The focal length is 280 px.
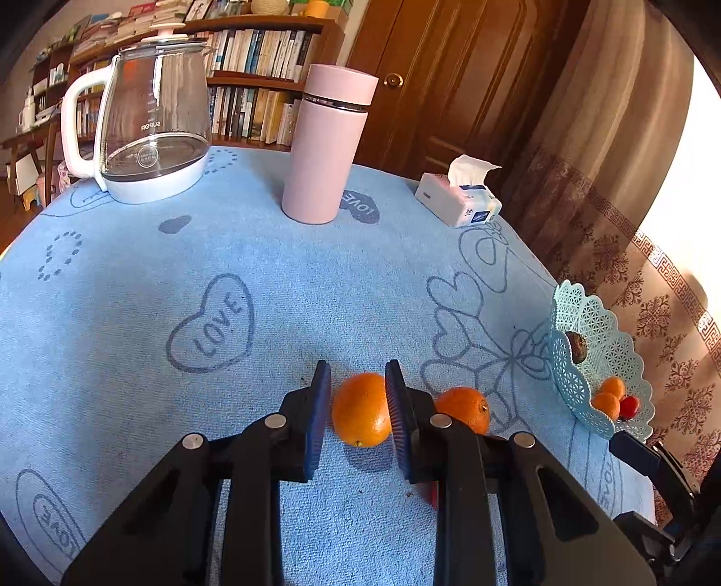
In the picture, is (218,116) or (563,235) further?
(218,116)

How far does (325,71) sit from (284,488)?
29.3 cm

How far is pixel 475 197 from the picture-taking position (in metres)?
0.373

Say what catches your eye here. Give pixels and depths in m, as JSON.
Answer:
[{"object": "orange", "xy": [362, 409], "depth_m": 0.129}, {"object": "blue tablecloth", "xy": [289, 289], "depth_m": 0.209}]

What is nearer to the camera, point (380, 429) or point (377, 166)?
point (380, 429)

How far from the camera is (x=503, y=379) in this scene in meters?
0.208

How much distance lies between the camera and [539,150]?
2.443 feet

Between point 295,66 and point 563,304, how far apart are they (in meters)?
1.053

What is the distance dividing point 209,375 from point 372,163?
116.2 cm

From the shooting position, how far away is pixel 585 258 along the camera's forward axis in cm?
70.3

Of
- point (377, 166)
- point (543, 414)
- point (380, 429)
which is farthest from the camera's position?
point (377, 166)

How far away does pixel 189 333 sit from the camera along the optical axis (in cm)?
15.6

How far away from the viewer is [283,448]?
71 millimetres

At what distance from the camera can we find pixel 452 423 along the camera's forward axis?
77 millimetres

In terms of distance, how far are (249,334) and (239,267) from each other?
6.4 centimetres

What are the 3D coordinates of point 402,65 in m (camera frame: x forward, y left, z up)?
(0.801, -0.176, 0.918)

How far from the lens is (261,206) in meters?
0.277

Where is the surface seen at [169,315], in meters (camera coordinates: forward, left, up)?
(0.158, 0.129, -0.012)
